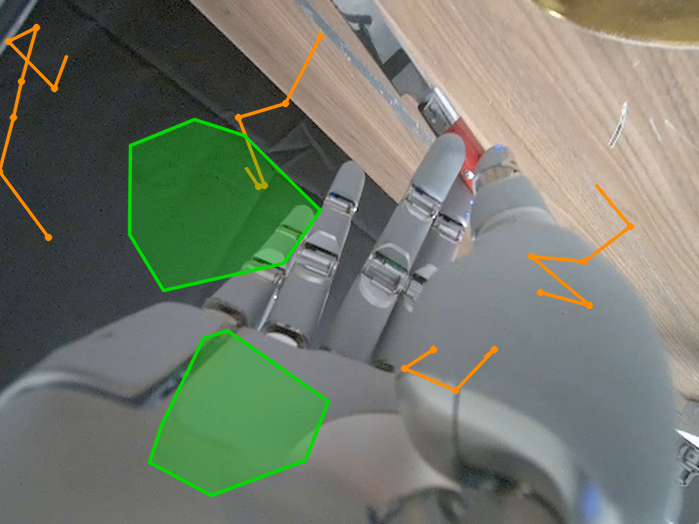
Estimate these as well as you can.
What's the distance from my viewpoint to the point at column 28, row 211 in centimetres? 53.9 cm
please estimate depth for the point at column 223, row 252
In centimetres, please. 60.3 cm
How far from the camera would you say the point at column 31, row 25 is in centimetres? 51.2 cm
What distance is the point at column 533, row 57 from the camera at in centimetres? 20.4 cm
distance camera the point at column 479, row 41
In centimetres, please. 22.3 cm
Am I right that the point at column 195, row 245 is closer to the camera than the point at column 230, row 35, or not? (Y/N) N
